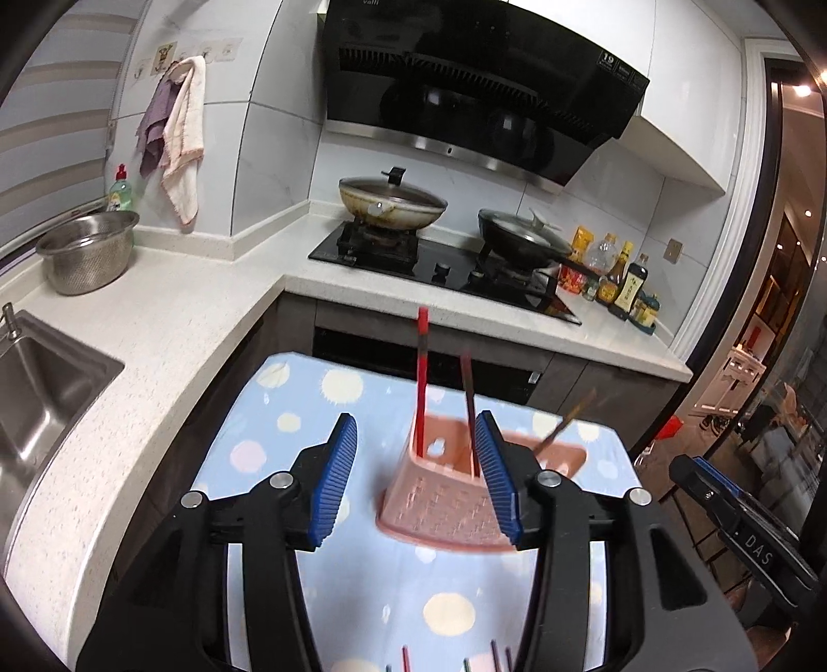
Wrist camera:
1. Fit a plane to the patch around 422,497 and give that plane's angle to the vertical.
About 0 deg.
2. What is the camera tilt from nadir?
About 59 deg.
